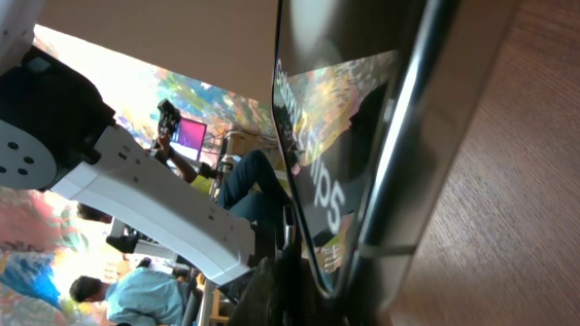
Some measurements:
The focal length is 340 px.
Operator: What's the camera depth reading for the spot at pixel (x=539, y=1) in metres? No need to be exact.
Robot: 0.28 meters
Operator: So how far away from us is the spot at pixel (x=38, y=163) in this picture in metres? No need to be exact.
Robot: 0.25 meters
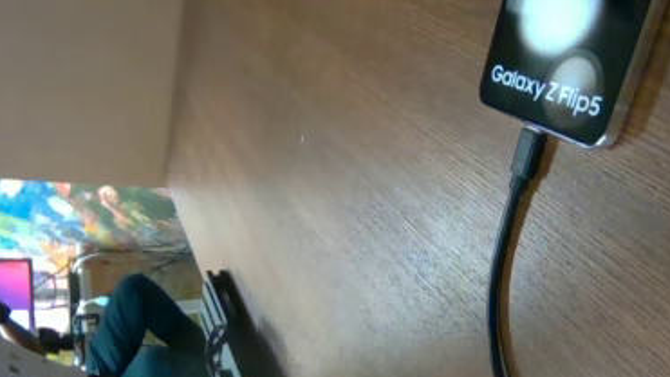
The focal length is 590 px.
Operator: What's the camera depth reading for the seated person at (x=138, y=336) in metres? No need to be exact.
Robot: 1.68 meters
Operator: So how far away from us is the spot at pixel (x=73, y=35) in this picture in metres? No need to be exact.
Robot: 0.76 meters
